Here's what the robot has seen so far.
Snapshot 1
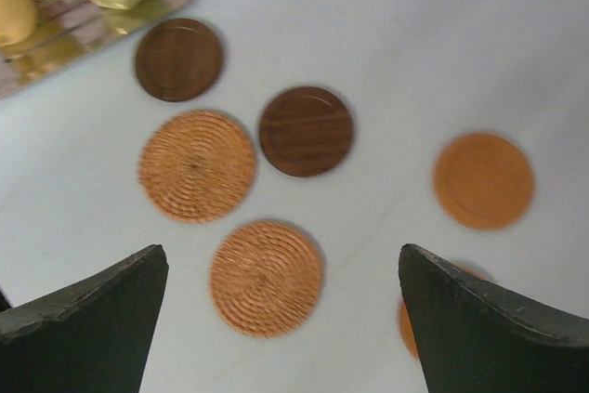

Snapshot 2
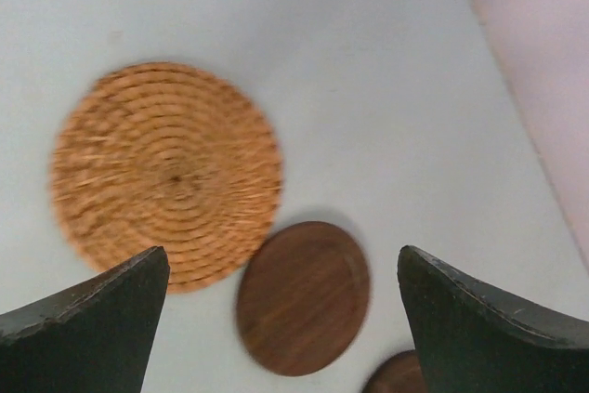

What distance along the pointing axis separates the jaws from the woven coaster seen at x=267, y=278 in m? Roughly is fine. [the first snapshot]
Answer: 0.09 m.
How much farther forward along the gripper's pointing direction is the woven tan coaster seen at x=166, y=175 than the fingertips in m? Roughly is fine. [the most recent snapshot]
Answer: 0.05 m.
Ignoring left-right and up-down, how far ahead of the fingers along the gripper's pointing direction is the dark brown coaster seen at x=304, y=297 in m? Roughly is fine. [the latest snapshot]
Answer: 0.02 m.
